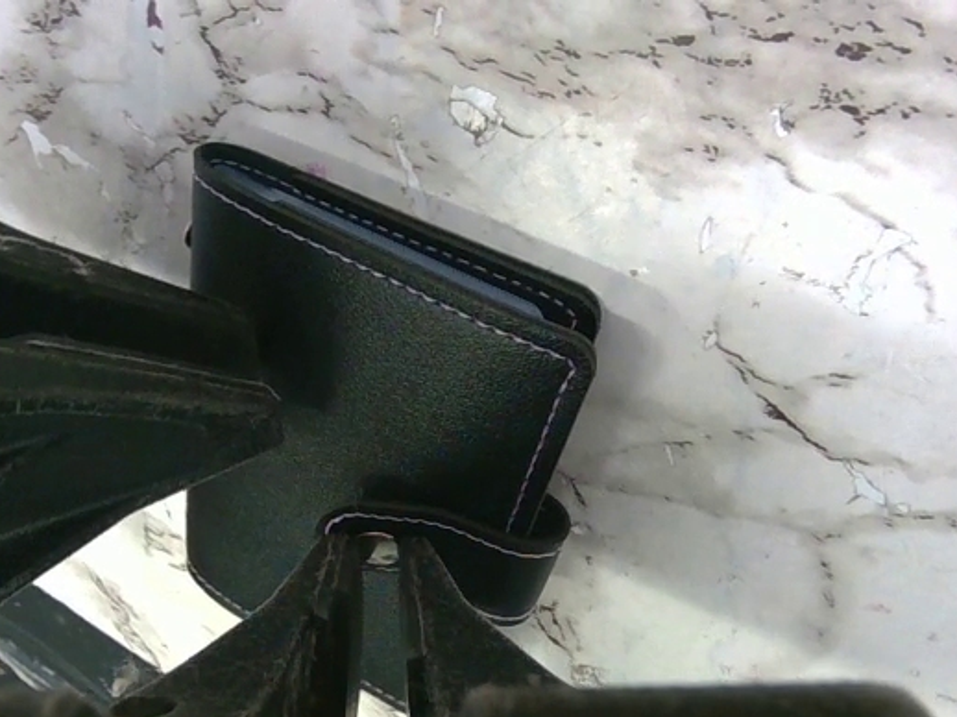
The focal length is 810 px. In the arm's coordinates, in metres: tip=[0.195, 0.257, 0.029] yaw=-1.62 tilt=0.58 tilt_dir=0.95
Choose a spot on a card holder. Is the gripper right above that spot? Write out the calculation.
Card holder: pixel (423, 333)
Spot straight below the gripper: (432, 492)
Error right in the image ≈ 0.007 m
Error up in the image ≈ 0.042 m
Image right, in the arm's axes = (cos(yaw), sin(yaw)) = (cos(-1.62), sin(-1.62)) = (-0.049, -0.999)
Image up, in the arm's axes = (-sin(yaw), cos(yaw)) = (0.999, -0.049)
Move = error right * image right + error up * image up = 0.007 * (-0.049, -0.999) + 0.042 * (0.999, -0.049) = (0.042, -0.009) m
Target = tip + move = (0.195, 0.257) + (0.042, -0.009) = (0.237, 0.248) m
Length of the move = sqrt(0.042^2 + (-0.009)^2) = 0.043 m
Lined up (within 0.02 m)? 0.043 >= 0.02, so no
